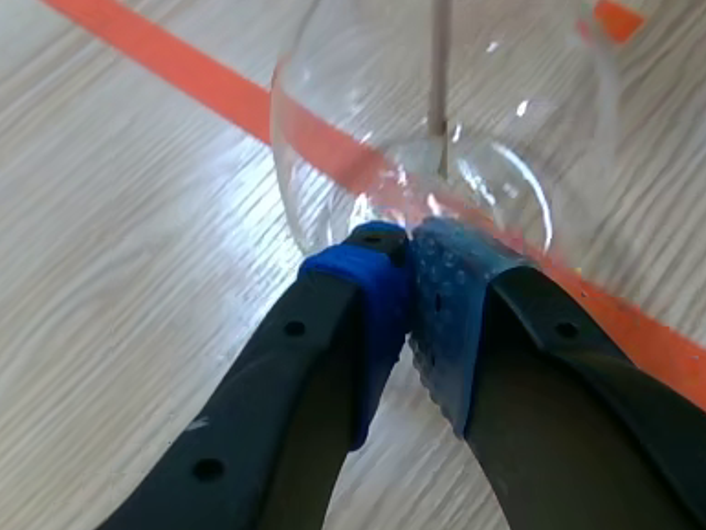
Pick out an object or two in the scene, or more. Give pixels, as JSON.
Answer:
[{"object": "flask", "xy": [441, 109]}]

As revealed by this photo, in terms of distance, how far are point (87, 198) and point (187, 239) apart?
0.150 ft

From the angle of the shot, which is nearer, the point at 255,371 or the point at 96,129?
the point at 255,371

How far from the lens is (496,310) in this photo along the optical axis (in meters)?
0.103

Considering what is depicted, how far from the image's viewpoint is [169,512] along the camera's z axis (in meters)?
0.066

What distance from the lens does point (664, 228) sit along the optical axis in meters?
0.231

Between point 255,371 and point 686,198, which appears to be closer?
point 255,371

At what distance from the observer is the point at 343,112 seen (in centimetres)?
16.4

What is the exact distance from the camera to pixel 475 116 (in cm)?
16.3

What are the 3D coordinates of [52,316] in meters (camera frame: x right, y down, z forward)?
(-0.100, 0.017, 0.241)

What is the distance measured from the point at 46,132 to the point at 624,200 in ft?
0.717

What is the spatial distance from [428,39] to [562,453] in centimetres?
9.3

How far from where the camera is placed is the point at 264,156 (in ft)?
0.867

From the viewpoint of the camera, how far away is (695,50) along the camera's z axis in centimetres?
26.6

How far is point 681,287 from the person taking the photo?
22.1cm

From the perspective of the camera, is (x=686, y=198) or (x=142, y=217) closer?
(x=686, y=198)

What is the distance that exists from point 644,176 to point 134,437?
7.25 inches

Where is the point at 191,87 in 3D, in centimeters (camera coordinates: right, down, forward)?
(-6.5, -7.2, 28.6)
